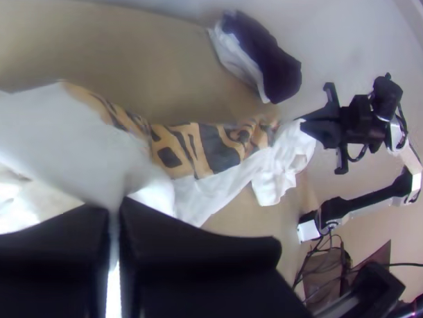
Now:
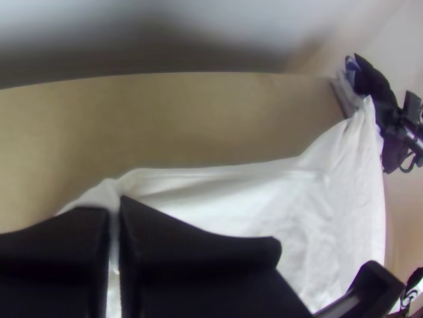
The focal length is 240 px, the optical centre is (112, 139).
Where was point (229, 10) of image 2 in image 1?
out of view
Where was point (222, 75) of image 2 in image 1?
[68, 1]
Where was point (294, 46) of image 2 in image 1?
[190, 12]
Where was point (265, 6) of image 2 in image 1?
out of view
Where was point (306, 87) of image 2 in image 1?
[159, 20]
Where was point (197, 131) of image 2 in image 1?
[37, 16]
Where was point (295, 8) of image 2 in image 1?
out of view
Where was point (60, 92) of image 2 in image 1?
out of view
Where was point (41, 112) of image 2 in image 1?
out of view
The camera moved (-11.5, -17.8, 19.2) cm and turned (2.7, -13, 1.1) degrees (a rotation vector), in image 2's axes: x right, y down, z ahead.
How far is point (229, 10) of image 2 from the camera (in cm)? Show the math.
In image 1: out of view, so can't triangulate
Depth by eye ~ 39.8 cm
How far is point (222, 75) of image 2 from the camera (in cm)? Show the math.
In image 1: (68, 1)
Lens distortion: too large to triangulate
Depth by eye ~ 23.3 cm
